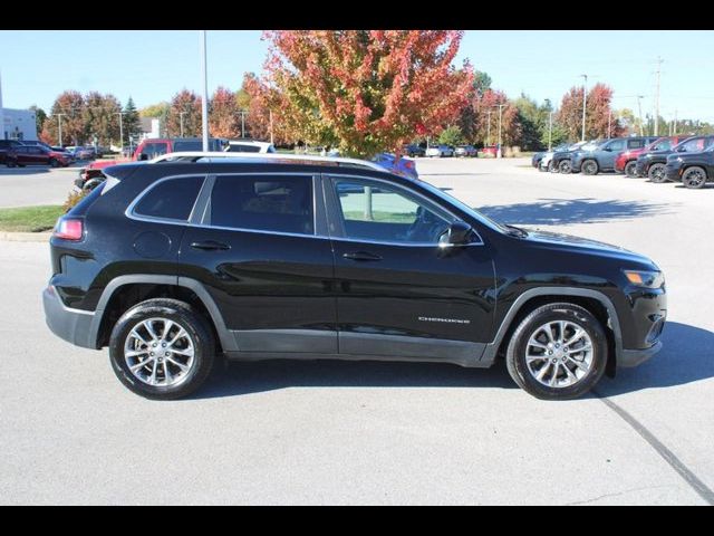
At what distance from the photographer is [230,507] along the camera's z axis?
345 cm

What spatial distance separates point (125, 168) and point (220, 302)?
50.5 inches

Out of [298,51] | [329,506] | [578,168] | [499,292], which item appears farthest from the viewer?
[578,168]

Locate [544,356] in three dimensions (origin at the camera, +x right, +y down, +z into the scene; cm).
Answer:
(137, 65, 497)

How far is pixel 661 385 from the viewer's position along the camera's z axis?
17.5ft

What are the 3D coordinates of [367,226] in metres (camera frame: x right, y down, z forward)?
(0.08, -0.32, 5.23)

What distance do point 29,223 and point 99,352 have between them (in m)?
8.81

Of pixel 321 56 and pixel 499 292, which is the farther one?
pixel 321 56

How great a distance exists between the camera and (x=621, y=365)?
5066 millimetres

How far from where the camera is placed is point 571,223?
1585cm

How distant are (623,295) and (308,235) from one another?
91.4 inches

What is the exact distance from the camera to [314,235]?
194 inches

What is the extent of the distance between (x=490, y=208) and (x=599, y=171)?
19.4 m

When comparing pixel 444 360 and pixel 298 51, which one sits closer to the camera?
pixel 444 360

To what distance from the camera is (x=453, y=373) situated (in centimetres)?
556

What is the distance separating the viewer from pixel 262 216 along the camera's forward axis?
5.02 m

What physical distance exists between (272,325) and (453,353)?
133cm

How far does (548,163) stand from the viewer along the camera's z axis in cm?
4116

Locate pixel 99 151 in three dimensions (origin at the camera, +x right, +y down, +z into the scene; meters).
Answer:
(-24.91, -11.29, 66.19)

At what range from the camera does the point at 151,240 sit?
492 cm

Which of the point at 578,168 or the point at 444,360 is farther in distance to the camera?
the point at 578,168

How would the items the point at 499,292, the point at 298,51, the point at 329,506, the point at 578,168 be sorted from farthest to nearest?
the point at 578,168, the point at 298,51, the point at 499,292, the point at 329,506

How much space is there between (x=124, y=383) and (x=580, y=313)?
334cm
